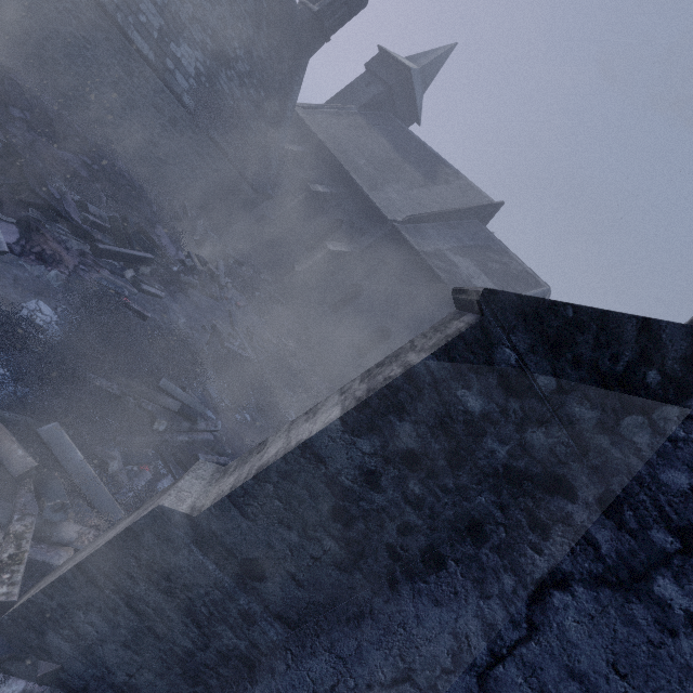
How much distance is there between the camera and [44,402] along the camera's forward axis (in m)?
4.21

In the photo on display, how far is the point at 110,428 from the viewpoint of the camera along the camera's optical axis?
16.1 feet

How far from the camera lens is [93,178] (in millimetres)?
8320

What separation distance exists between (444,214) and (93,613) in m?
19.7

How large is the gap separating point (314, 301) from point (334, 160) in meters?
9.02

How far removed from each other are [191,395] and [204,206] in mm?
10744

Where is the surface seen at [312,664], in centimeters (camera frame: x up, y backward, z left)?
(-224, -244, 24)

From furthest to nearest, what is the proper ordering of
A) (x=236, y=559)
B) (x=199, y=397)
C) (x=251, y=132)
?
(x=251, y=132) > (x=199, y=397) > (x=236, y=559)

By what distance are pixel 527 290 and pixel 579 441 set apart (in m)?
16.5

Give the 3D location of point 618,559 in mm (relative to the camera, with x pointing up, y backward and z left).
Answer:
(-1250, -2035, -1600)

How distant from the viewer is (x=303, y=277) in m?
17.4

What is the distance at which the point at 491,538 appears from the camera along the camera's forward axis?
229cm

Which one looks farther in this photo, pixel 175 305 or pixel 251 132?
pixel 251 132

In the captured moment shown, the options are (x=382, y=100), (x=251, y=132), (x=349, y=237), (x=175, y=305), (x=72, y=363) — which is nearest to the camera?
(x=72, y=363)

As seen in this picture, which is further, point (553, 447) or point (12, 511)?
point (12, 511)

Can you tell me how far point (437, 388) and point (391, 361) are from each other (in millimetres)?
472

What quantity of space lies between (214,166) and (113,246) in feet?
26.3

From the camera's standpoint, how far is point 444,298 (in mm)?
15438

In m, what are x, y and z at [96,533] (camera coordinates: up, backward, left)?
(-1.93, -3.58, 2.58)

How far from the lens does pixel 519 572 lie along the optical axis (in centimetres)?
218

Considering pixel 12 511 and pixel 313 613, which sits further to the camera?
pixel 12 511

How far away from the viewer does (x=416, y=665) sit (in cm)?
222

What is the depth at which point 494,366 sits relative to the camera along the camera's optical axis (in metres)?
2.13
